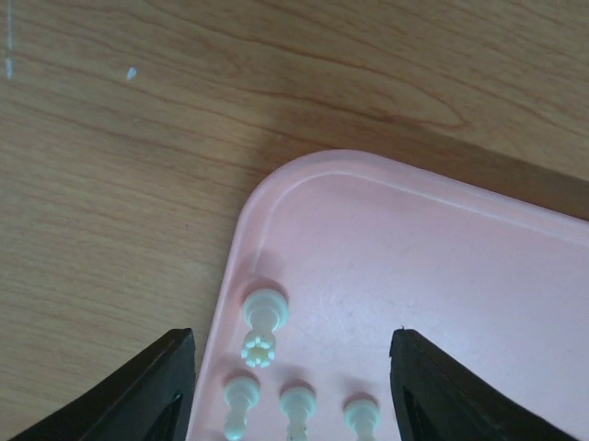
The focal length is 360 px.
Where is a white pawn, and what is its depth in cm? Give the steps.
Location: (297, 401)
Edge pixels: (284, 413), (313, 413)
Apparent size = 313 - 284 = 29 px
Physical size ~ 1.2 cm
Distance from the camera = focal length * physical size / apparent size = 360 * 1.2 / 29 = 14.9 cm
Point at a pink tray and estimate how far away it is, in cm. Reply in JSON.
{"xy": [377, 245], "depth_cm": 13.0}
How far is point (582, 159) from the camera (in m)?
0.118
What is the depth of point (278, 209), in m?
0.126
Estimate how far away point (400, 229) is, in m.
0.127
